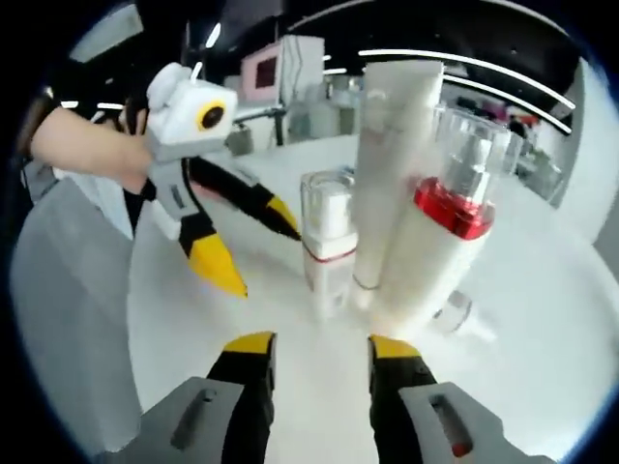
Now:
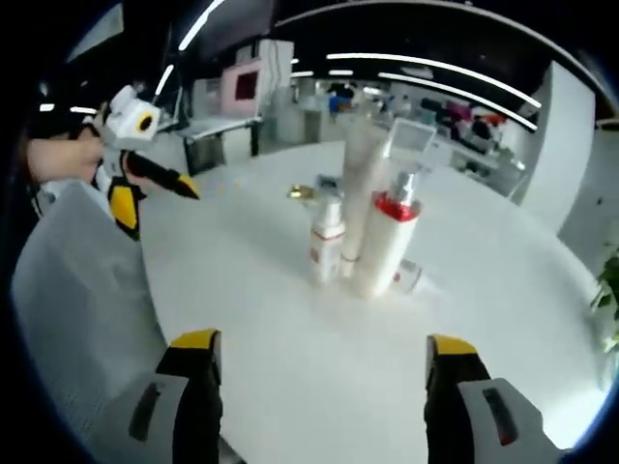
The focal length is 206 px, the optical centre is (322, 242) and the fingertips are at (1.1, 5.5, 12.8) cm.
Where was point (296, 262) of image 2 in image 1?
[289, 288]
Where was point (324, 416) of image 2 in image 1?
out of view
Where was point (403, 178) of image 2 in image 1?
[473, 149]
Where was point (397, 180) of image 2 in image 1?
[462, 152]
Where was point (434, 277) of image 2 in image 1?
[487, 316]
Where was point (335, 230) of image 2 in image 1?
[339, 247]
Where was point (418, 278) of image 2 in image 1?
[467, 316]
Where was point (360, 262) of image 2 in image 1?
[380, 291]
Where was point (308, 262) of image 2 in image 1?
[304, 289]
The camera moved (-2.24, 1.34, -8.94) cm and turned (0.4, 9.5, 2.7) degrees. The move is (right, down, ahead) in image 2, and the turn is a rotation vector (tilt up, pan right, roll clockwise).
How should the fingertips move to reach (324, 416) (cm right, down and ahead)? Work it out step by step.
In image 1: out of view, so can't triangulate
Estimated depth: about 13.7 cm
Right of the camera: about 0.2 cm
Down from the camera: about 15.8 cm
From the fingertips = (right, down, depth) - fingertips = (0.2, 15.8, 13.7) - (1.1, 5.5, 12.8) = (-0.9, 10.3, 0.9) cm
Between the fingers? no
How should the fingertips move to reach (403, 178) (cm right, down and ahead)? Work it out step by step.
In image 1: (473, 149)
Lens distortion: too large to triangulate
Estimated depth: about 15.9 cm
Right of the camera: about 6.9 cm
Down from the camera: about -5.4 cm
From the fingertips = (right, down, depth) - fingertips = (6.9, -5.4, 15.9) - (1.1, 5.5, 12.8) = (5.8, -10.9, 3.1) cm
Between the fingers? no
